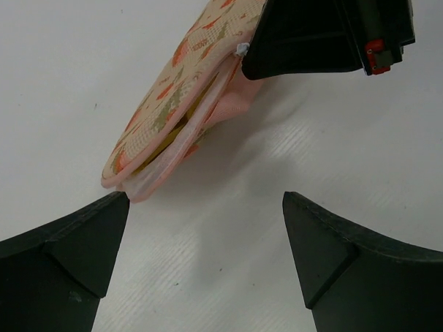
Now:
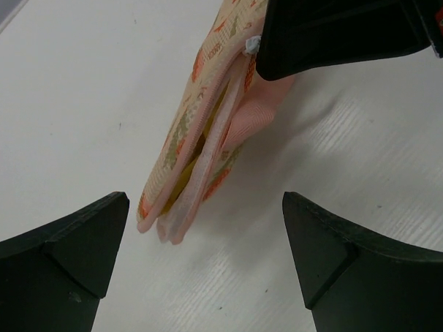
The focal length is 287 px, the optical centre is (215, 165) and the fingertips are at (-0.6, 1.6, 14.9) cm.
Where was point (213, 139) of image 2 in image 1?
[199, 115]
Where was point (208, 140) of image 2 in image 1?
[194, 115]
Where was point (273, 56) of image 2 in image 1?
[257, 60]
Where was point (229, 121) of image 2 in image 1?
[214, 103]
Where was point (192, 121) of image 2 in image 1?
[186, 95]
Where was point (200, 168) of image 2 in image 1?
[183, 136]
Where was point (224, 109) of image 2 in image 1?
[211, 93]
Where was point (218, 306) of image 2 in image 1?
[174, 282]
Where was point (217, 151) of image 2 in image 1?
[201, 125]
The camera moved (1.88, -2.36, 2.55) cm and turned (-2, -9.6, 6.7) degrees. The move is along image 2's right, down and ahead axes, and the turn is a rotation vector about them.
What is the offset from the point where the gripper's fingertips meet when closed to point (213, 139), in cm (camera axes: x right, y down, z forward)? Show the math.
Match in image 1: (199, 115)
Lens distortion: small
Without the rotation = (199, 115) rotated by (2, 9.6, -6.7) degrees = (241, 104)
Disparity in y = 104 - 139 = -35 px
Pixels from centre = 104 - 165 = -61 px
Depth = (focal length · move down - pixels from centre · move ahead) / disparity = (287 · (-2.36) - (-61) · 2.55) / (-35) = (-677.32 - (-155.55)) / (-35) = -521.77 / (-35) = 14.9 cm
Right of the camera = (x - centre x) · depth / focal length = (213 - 215) · 14.9 / 287 = -0.1 cm
Down from the camera = (y - centre y) · depth / focal length = (139 - 165) · 14.9 / 287 = -1.3 cm
Offset = (right, down, depth) - fingertips = (-0.1, -1.3, 14.9) - (-0.6, 1.6, 14.9) = (0.5, -2.9, 0.0) cm
Between the fingers? no
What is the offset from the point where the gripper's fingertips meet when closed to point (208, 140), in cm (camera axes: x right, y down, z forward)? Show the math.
Match in image 1: (194, 115)
Lens distortion: small
Without the rotation = (194, 115) rotated by (2, 9.6, -6.7) degrees = (236, 105)
Disparity in y = 105 - 140 = -35 px
Pixels from centre = 105 - 165 = -60 px
Depth = (focal length · move down - pixels from centre · move ahead) / disparity = (287 · (-2.36) - (-60) · 2.55) / (-35) = (-677.32 - (-153)) / (-35) = -524.32 / (-35) = 15.0 cm
Right of the camera = (x - centre x) · depth / focal length = (208 - 215) · 15.0 / 287 = -0.4 cm
Down from the camera = (y - centre y) · depth / focal length = (140 - 165) · 15.0 / 287 = -1.3 cm
Offset = (right, down, depth) - fingertips = (-0.4, -1.3, 15.0) - (-0.6, 1.6, 14.9) = (0.2, -2.9, 0.1) cm
Between the fingers? no
